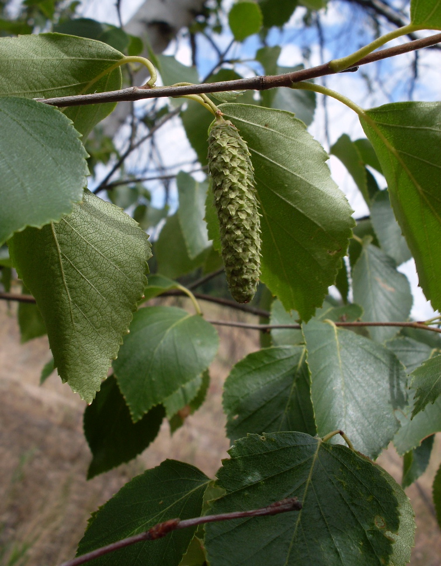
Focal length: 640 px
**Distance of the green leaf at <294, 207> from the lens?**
The green leaf at <294, 207> has a depth from the camera of 4.5 inches.

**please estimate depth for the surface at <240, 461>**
The surface at <240, 461> is at a depth of 4.2 inches.

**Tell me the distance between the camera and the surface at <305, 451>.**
The surface at <305, 451> appears at a camera distance of 4.3 inches.

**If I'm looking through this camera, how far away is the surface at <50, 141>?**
In this image, the depth of the surface at <50, 141> is roughly 3.7 inches.

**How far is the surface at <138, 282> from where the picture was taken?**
The estimated depth of the surface at <138, 282> from the camera is 4.2 inches.

